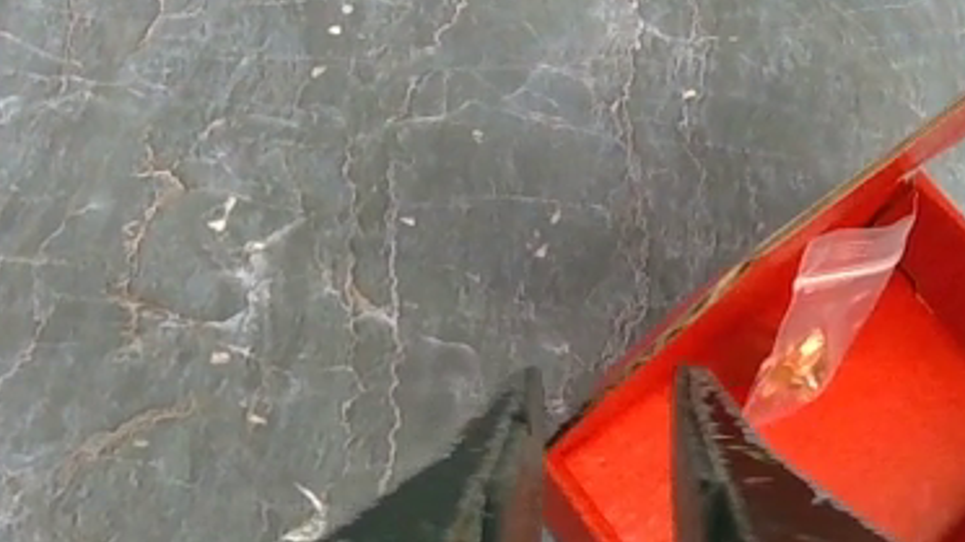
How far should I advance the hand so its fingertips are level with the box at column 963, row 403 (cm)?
6.3 centimetres
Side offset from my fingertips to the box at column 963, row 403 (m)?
right 0.093 metres
